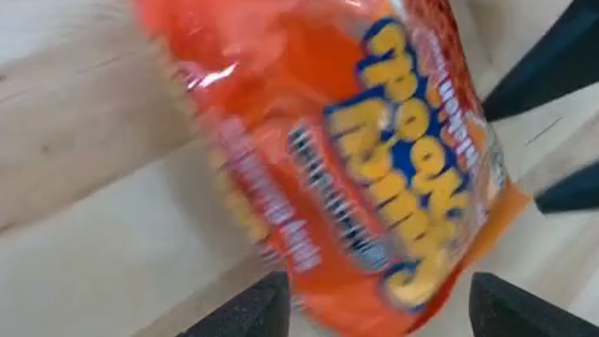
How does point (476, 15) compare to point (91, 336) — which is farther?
point (476, 15)

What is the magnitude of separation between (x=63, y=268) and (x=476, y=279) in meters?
0.119

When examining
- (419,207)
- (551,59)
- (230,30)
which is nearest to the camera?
(230,30)

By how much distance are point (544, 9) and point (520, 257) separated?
0.430ft

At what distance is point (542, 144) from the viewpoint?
238 mm

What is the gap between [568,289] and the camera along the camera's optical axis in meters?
0.238

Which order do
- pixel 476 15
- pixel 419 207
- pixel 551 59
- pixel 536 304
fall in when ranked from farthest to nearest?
pixel 476 15, pixel 551 59, pixel 419 207, pixel 536 304

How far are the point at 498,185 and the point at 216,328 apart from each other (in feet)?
0.470

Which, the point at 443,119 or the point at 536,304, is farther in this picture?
the point at 443,119

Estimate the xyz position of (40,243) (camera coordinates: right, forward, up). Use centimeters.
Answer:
(-7.6, 14.4, -2.2)

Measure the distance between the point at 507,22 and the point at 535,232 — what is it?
0.349ft

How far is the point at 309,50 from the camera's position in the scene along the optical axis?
13.4 cm

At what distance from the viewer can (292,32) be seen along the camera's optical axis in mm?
132

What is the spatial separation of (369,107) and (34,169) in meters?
0.101

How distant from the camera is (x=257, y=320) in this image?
0.079 m

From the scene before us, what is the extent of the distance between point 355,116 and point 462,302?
11.6 cm

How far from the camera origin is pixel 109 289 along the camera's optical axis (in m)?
0.150

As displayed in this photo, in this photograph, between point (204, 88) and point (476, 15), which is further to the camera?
point (476, 15)

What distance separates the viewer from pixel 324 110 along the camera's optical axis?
0.138 meters

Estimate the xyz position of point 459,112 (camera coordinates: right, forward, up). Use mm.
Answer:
(56, 164, 20)

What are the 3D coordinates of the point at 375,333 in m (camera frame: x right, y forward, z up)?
(0.025, 0.150, -0.054)

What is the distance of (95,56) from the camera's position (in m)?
0.156

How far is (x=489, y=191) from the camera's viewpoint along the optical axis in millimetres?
176
